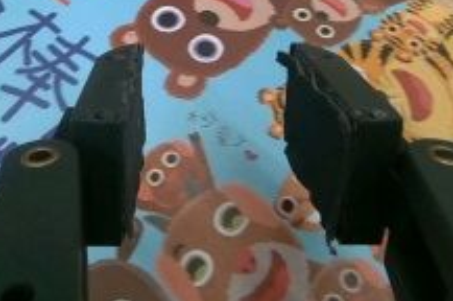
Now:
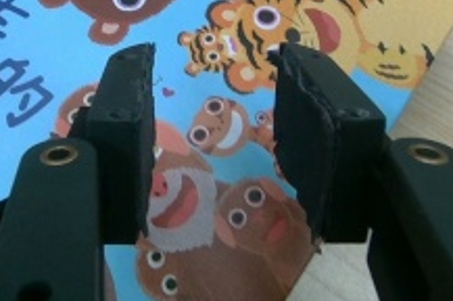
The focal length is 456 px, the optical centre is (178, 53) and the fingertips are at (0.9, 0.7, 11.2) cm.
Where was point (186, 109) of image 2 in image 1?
[272, 176]
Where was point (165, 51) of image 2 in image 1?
[247, 109]
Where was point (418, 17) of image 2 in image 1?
out of view
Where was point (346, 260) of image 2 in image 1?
out of view
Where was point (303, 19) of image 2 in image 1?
[391, 81]
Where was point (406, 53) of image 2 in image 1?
out of view
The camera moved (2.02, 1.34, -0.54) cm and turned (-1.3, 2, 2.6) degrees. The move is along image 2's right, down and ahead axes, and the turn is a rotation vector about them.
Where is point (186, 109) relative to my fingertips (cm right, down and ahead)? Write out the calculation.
Match in image 1: (272, 176)
Lens distortion: small
Without the rotation = (272, 176) rotated by (1.3, -2, -2.6) degrees = (260, 160)
Disparity in x = 260 - 186 = 74 px
Pixels from centre = 260 - 178 = 82 px
Depth = (focal length × move right - pixels from centre × move ahead) / disparity = (456 × 2.02 - 82 × (-0.54)) / 74 = (921.12 - (-44.28)) / 74 = 965.4 / 74 = 13.0 cm
Right of the camera = (x - centre x) × depth / focal length = (186 - 178) × 13.0 / 456 = 0.2 cm
Down from the camera = (y - centre y) × depth / focal length = (109 - 53) × 13.0 / 456 = 1.6 cm
Offset = (right, down, depth) - fingertips = (0.2, 1.6, 13.0) - (0.9, 0.7, 11.2) = (-0.7, 0.9, 1.8) cm
Would the fingertips close on that exact spot? maybe
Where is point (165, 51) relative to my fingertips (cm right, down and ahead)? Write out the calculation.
Match in image 1: (247, 109)
Lens distortion: small
Without the rotation = (247, 109) rotated by (1.3, -2, -2.6) degrees = (233, 95)
Disparity in x = 233 - 165 = 68 px
Pixels from centre = 233 - 178 = 55 px
Depth = (focal length × move right - pixels from centre × move ahead) / disparity = (456 × 2.02 - 55 × (-0.54)) / 68 = (921.12 - (-29.7)) / 68 = 950.82 / 68 = 14.0 cm
Right of the camera = (x - centre x) × depth / focal length = (165 - 178) × 14.0 / 456 = -0.4 cm
Down from the camera = (y - centre y) × depth / focal length = (51 - 53) × 14.0 / 456 = -0.1 cm
Offset = (right, down, depth) - fingertips = (-0.4, -0.1, 14.0) - (0.9, 0.7, 11.2) = (-1.3, -0.8, 2.8) cm
Would the fingertips close on that exact spot? no
